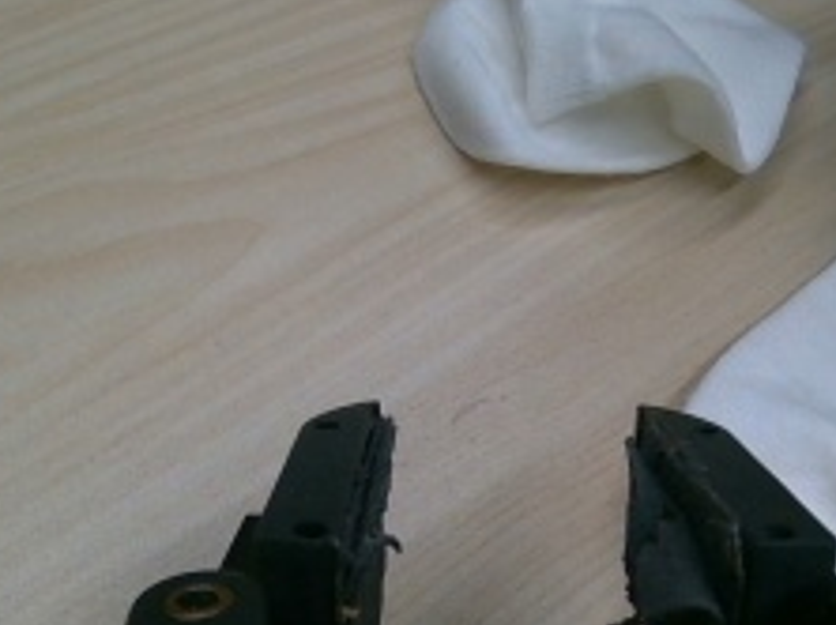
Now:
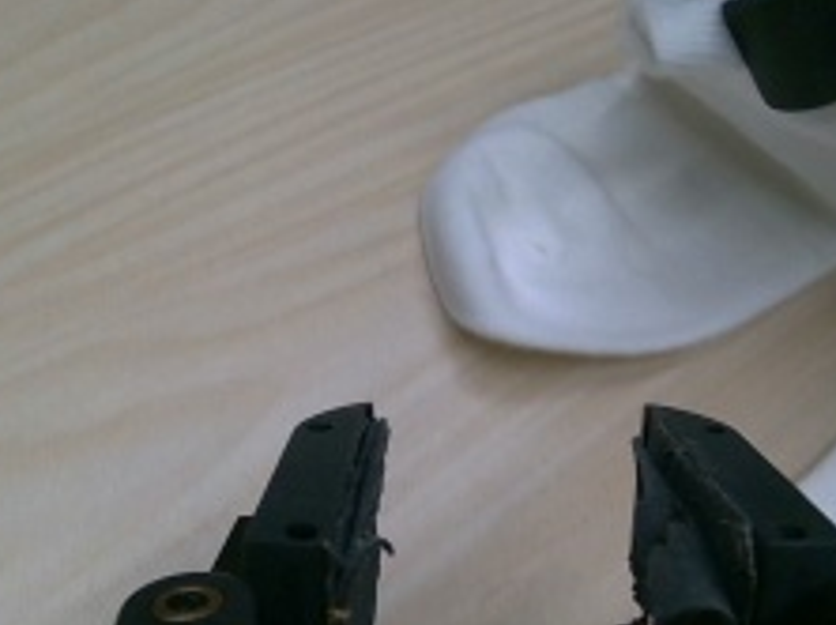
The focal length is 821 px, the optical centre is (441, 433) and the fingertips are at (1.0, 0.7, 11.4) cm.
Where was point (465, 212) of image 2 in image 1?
[469, 60]
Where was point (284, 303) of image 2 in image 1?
[274, 152]
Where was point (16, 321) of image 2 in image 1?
[4, 161]
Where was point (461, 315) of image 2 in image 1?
[475, 149]
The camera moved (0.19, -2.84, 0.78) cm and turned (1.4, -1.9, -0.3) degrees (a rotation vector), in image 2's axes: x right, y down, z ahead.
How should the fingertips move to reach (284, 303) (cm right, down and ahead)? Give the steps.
Same point in image 1: (274, 152)
Lens distortion: small
Without the rotation = (274, 152) rotated by (-1.4, 1.9, 0.3) degrees = (305, 175)
Parallax in y = 175 - 303 = -128 px
Pixels from centre = 175 - 433 = -258 px
Depth = (focal length · move down - pixels from centre · move ahead) / parallax = (821 · (-2.84) - (-258) · 0.78) / (-128) = (-2331.64 - (-201.24)) / (-128) = -2130.4 / (-128) = 16.6 cm
Right of the camera = (x - centre x) · depth / focal length = (284 - 441) · 16.6 / 821 = -3.2 cm
Down from the camera = (y - centre y) · depth / focal length = (303 - 433) · 16.6 / 821 = -2.6 cm
Offset = (right, down, depth) - fingertips = (-3.2, -2.6, 16.6) - (1.0, 0.7, 11.4) = (-4.2, -3.3, 5.2) cm
Would the fingertips close on that exact spot? no
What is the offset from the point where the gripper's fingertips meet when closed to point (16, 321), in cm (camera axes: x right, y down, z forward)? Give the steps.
Same point in image 1: (4, 161)
Lens distortion: small
Without the rotation = (4, 161) rotated by (-1.4, 1.9, 0.3) degrees = (43, 185)
Parallax in y = 185 - 321 = -136 px
Pixels from centre = 185 - 433 = -248 px
Depth = (focal length · move down - pixels from centre · move ahead) / parallax = (821 · (-2.84) - (-248) · 0.78) / (-136) = (-2331.64 - (-193.44)) / (-136) = -2138.2 / (-136) = 15.7 cm
Right of the camera = (x - centre x) · depth / focal length = (16 - 441) · 15.7 / 821 = -8.1 cm
Down from the camera = (y - centre y) · depth / focal length = (321 - 433) · 15.7 / 821 = -2.1 cm
Offset = (right, down, depth) - fingertips = (-8.1, -2.1, 15.7) - (1.0, 0.7, 11.4) = (-9.1, -2.8, 4.3) cm
Would the fingertips close on that exact spot? no
